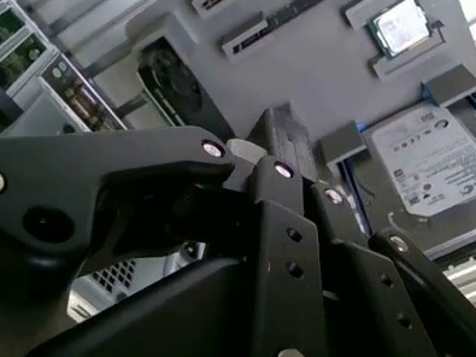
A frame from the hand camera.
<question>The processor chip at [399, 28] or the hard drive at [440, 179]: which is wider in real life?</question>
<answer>the hard drive</answer>
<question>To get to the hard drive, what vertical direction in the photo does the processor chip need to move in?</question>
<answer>down</answer>
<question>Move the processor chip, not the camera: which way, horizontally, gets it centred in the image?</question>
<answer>left</answer>
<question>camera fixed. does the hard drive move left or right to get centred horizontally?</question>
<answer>left</answer>
